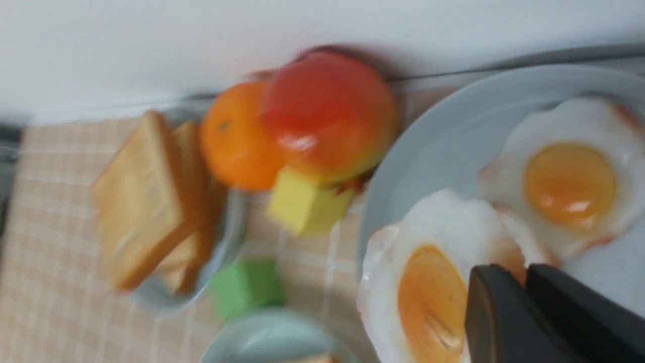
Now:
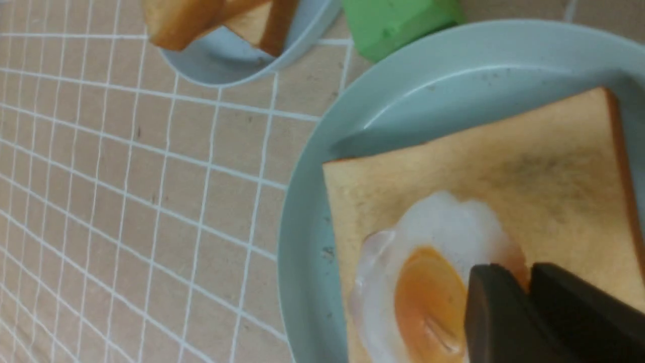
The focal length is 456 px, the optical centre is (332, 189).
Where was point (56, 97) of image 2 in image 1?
[49, 292]
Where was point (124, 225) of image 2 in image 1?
out of view
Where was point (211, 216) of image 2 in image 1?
out of view
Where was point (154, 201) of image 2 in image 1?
out of view
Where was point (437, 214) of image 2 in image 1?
moved
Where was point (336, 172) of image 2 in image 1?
out of view
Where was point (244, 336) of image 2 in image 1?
out of view
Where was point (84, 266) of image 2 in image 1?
out of view
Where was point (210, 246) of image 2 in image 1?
out of view
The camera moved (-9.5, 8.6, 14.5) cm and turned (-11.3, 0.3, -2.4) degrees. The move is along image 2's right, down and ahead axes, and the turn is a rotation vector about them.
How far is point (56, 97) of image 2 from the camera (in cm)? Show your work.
Same point in image 1: (49, 292)
Lens distortion: small
With the camera's turn undone = (49, 292) rotated by (11.3, -0.3, 2.4) degrees = (50, 189)
Shift in y = 189 − 97 = 92 px
Pixels from centre = 189 − 189 = 0 px
Depth = (focal length × move down − pixels from centre × move ahead) / shift = (456 × 8.6 − 0 × 14.5) / 92 = (3921.6 − 0) / 92 = 3921.6 / 92 = 42.6 cm
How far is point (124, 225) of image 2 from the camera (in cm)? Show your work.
Same point in image 1: out of view, so can't triangulate
Estimated depth ≈ 35.3 cm
